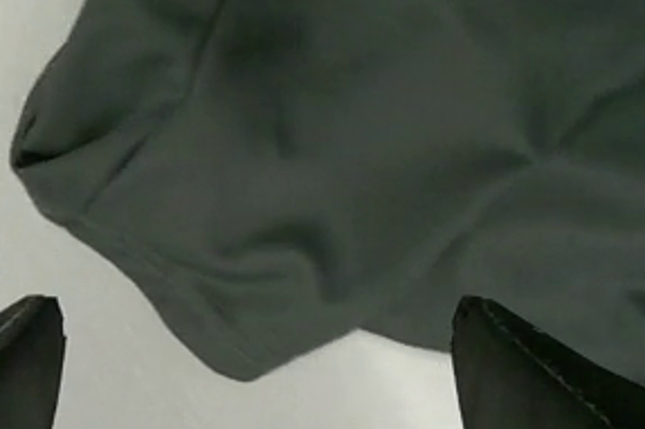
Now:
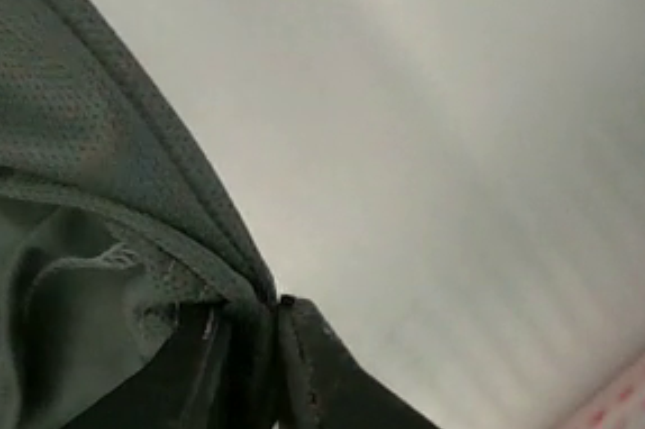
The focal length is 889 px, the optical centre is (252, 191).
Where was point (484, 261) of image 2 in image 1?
out of view
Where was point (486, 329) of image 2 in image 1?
out of view
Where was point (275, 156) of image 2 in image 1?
out of view
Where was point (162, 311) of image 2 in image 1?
moved
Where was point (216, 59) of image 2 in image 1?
out of view
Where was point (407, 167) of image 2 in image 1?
out of view
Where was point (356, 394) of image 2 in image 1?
on the gripper
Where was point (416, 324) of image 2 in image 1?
out of view
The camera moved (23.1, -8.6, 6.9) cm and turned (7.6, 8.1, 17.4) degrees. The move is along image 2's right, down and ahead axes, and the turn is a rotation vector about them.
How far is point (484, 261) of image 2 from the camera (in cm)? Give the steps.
Match in image 1: out of view, so can't triangulate
Estimated depth ≈ 24.6 cm
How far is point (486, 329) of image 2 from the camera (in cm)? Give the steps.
Match in image 1: out of view, so can't triangulate
Estimated depth ≈ 24.8 cm
